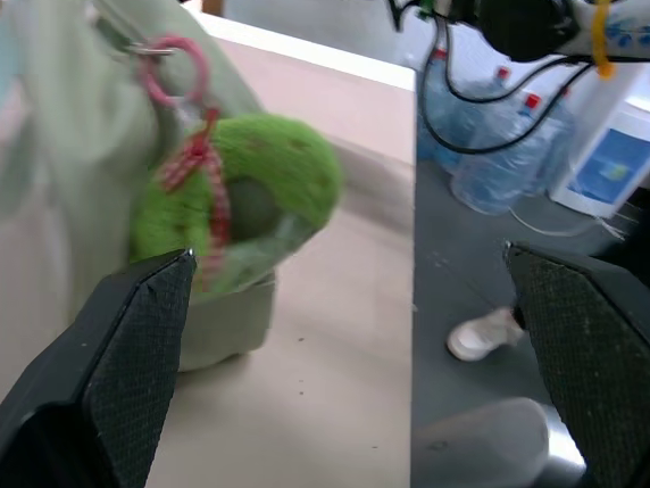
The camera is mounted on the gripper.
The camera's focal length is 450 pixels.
Estimate the camera's range to the red checked ribbon at (219, 217). A rough figure will do. Roughly 13cm.
Which is nearer in depth, point (247, 396) or point (575, 349)? Point (575, 349).
Depth-wise, point (67, 371) or point (306, 149): which comes first? Point (67, 371).
Estimate the extra distance from the camera to point (378, 159) compared with point (641, 400). A rough figure will do. Roughly 39cm.
is point (251, 272) further away than 8.1cm from cam
Return a boolean. True
What's the straight distance from the red checked ribbon at (219, 217) over to point (67, 371)? A rough figure will do. Roughly 8cm.
distance point (575, 349) and point (306, 149)
A rough figure will do. Roughly 9cm.
Could you work out the distance between point (247, 396) and point (641, 400)? A rough figure will do. Roughly 20cm.
